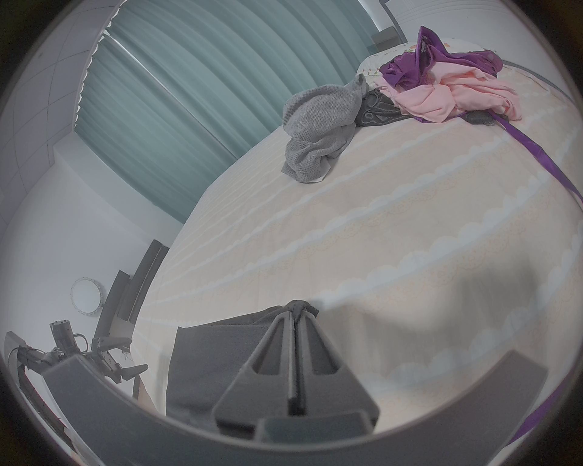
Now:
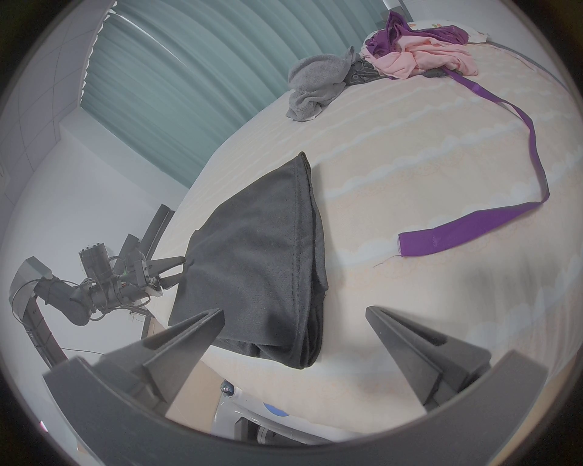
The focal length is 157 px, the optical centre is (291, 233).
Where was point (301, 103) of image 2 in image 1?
[303, 161]
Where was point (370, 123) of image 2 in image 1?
[426, 224]
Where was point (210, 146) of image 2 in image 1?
[203, 182]
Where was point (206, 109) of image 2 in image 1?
[198, 144]
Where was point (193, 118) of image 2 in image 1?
[185, 153]
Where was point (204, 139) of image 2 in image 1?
[197, 174]
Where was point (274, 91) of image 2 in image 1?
[266, 124]
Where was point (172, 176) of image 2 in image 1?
[165, 211]
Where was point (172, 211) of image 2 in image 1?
[165, 248]
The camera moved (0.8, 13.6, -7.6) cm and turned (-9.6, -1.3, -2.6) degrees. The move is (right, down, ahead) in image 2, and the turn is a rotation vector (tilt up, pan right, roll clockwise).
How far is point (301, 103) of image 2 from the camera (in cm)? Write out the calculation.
Same point in image 1: (303, 161)
Lens distortion: too large to triangulate
Depth by eye ≈ 28.6 cm
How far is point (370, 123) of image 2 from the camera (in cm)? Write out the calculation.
Same point in image 1: (426, 224)
Lens distortion: too large to triangulate
Depth by eye ≈ 18.3 cm
